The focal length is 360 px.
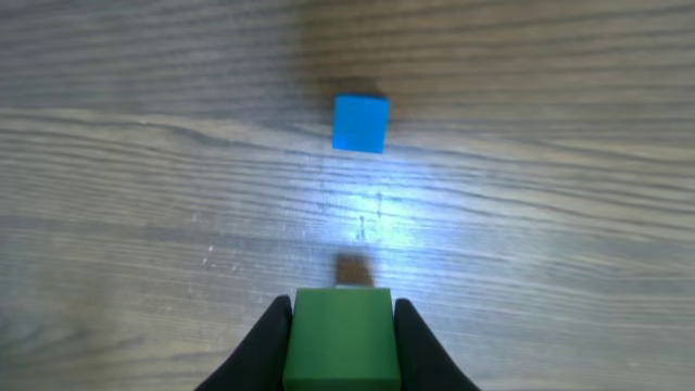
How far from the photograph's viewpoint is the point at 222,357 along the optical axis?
0.863 feet

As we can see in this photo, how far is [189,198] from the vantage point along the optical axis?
0.743 ft

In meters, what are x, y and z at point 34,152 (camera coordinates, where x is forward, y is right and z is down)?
(0.227, -0.201, -0.030)

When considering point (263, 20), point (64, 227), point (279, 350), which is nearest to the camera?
point (279, 350)

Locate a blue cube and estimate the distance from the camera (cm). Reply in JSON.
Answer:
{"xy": [361, 123], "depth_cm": 17.7}

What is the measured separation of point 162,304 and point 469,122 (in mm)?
239

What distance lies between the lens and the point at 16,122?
222 mm

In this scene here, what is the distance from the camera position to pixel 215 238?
233 millimetres

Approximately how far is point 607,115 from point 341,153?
147mm

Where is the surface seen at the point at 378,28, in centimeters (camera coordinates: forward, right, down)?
(18.9, 1.8, -9.1)

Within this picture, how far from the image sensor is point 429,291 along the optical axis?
23.0cm

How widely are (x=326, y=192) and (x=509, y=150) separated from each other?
10.8 centimetres

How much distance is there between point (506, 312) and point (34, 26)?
33.4cm

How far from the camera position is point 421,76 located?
194mm

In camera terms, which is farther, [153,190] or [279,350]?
[153,190]

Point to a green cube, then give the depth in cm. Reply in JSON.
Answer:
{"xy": [341, 333], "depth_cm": 7.8}

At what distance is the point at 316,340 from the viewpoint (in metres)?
0.077

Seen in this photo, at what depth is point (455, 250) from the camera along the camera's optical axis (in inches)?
8.66
